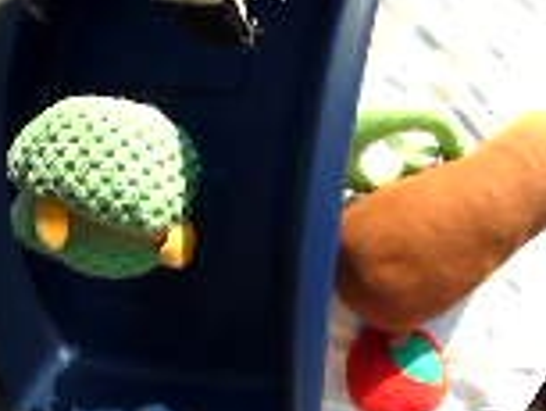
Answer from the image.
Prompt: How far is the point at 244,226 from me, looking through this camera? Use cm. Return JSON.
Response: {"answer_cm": 18.0}

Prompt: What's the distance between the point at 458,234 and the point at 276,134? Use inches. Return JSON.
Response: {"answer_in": 4.8}

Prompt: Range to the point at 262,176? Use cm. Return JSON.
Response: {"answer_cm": 17.5}

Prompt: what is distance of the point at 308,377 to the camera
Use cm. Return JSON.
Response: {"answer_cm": 9.4}

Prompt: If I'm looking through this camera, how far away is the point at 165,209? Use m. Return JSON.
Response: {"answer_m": 0.115}

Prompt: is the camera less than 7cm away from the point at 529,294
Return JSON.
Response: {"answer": false}

